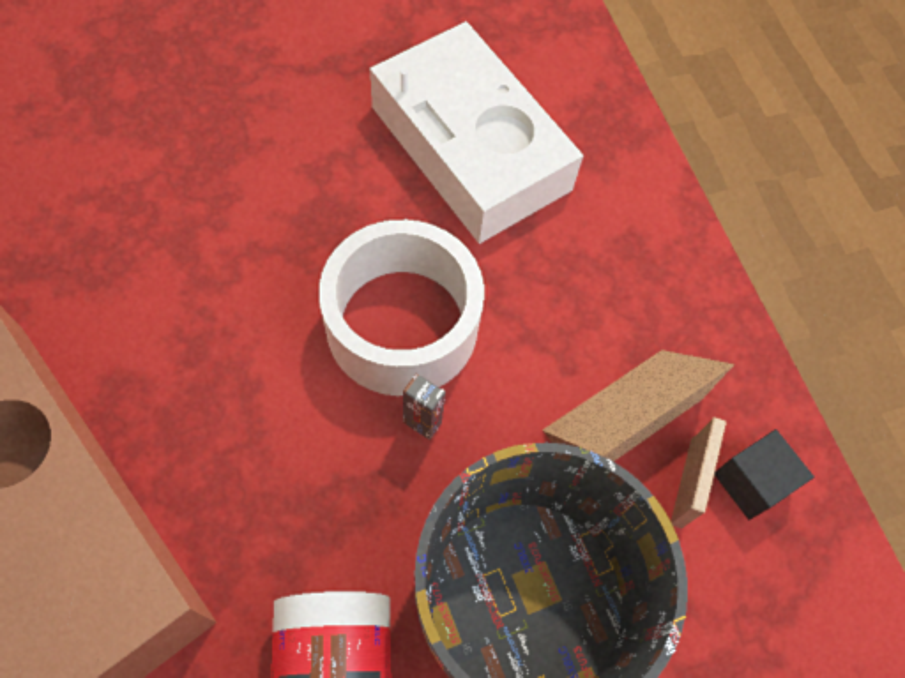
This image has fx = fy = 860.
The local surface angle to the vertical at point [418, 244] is 1 degree.
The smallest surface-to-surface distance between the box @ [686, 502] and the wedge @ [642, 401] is 1.6 cm.
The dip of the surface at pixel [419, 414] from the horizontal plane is 90 degrees.
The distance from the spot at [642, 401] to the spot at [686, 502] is 6.0 cm.
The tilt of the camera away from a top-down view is 24 degrees.
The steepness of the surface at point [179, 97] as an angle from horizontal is 0 degrees.
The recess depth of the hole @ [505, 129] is 1.1 cm.
